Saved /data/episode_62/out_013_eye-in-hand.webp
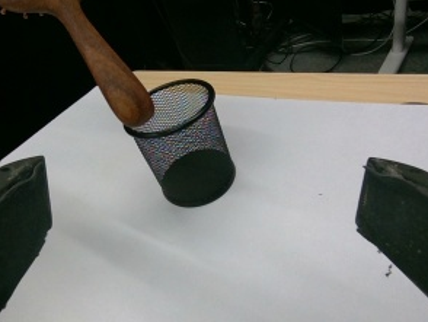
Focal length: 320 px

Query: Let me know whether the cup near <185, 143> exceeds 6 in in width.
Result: no
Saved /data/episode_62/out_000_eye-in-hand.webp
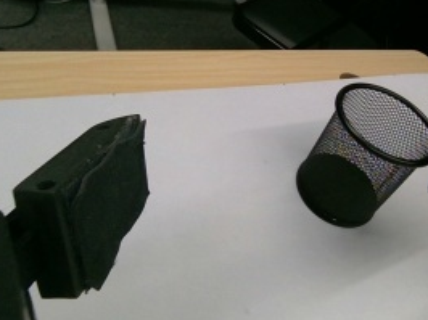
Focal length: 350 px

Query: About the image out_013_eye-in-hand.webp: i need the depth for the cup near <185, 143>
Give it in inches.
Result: 10.7 in
